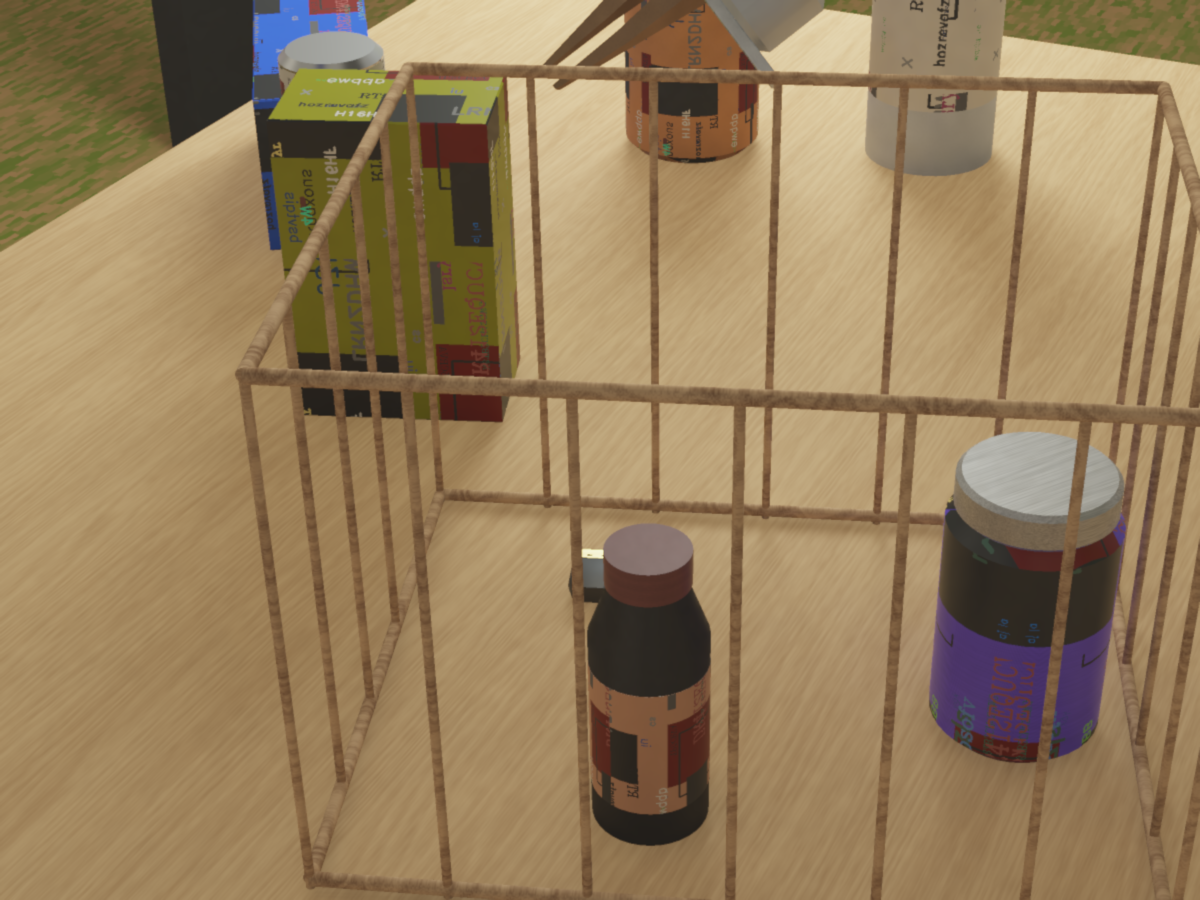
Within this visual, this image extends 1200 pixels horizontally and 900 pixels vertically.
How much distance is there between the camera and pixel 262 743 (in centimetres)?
75.9

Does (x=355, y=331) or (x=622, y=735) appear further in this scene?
(x=355, y=331)

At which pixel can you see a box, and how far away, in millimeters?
[453, 225], 899 millimeters

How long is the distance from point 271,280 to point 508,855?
18.38 inches

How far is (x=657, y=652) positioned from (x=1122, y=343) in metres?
0.435

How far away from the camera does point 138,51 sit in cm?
327.0

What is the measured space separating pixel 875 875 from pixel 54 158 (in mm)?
2485

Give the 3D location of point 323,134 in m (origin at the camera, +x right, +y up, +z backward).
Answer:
(-0.121, 0.139, -0.881)

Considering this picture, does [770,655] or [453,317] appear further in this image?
[453,317]

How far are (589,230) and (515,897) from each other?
0.523 m

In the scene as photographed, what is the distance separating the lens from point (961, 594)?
71.1 centimetres

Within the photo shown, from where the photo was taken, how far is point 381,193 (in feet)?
2.932

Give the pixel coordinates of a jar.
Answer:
[1020,594]

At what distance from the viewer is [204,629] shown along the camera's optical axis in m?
0.820

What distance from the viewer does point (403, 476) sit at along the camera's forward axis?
0.914 meters

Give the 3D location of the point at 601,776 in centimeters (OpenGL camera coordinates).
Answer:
(0.1, -11.4, -70.2)

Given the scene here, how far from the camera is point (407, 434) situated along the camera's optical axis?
0.588 m

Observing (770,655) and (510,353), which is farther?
(510,353)

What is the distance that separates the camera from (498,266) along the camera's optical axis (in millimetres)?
919
